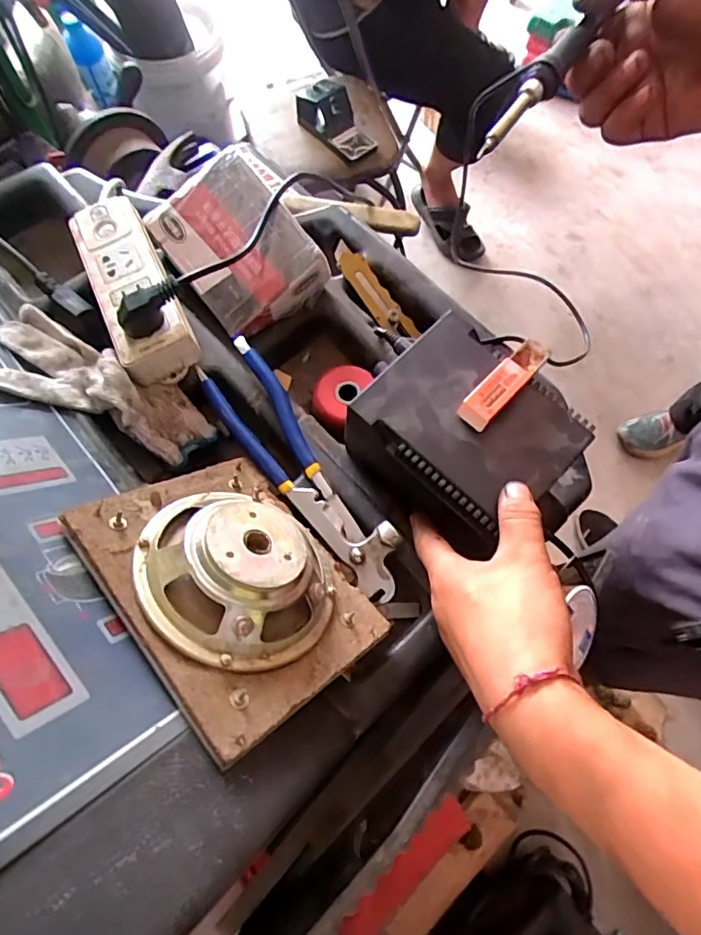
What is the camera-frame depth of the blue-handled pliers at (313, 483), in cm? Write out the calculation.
Edges: (201, 371), (385, 607)
Physical size parallel to the image plane ~ 22.6 cm
Apparent size = sqrt((385 - 201)**2 + (607 - 371)**2) = 299 px
Focal length ~ 530 px
Depth = focal length * physical size / apparent size = 530 * 22.6 / 299 = 40.1 cm
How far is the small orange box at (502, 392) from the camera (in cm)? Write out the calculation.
Edges: (539, 345), (465, 423)
Physical size parallel to the image plane ~ 7.3 cm
Apparent size = sqrt((539 - 465)**2 + (423 - 345)**2) = 108 px
Depth = focal length * physical size / apparent size = 530 * 7.3 / 108 = 35.8 cm
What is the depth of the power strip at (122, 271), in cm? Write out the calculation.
Edges: (94, 203), (170, 378)
Physical size parallel to the image plane ~ 15.7 cm
Apparent size = sqrt((170 - 94)**2 + (378 - 203)**2) = 191 px
Depth = focal length * physical size / apparent size = 530 * 15.7 / 191 = 43.6 cm
